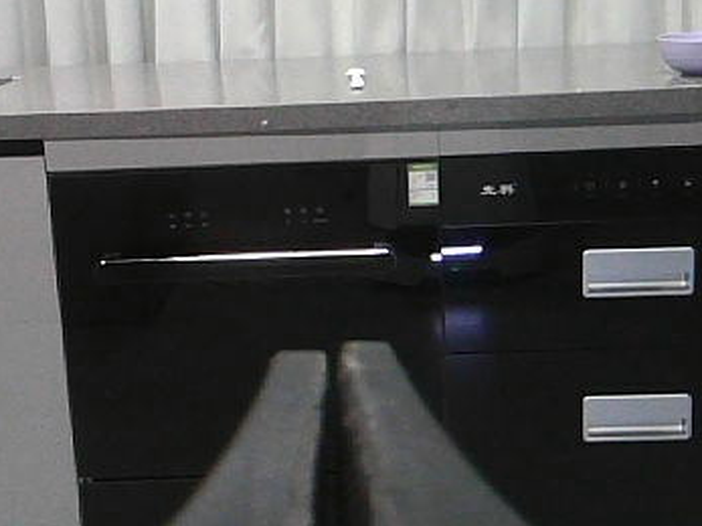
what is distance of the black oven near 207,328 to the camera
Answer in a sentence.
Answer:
The camera sees the black oven near 207,328 at a depth of 1.55 meters.
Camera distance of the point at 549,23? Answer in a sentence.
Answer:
The distance between the camera and the point at 549,23 comes out to 2.01 meters.
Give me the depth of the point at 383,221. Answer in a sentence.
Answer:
Relative to the camera, the point at 383,221 sits at a depth of 1.50 meters.
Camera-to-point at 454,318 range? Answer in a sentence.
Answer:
The point at 454,318 lies at roughly 1.55 meters from the camera.
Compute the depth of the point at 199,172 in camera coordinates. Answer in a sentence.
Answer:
The depth of the point at 199,172 is 1.48 meters.
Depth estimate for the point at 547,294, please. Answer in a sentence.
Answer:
The photo places the point at 547,294 at a depth of 1.54 meters.
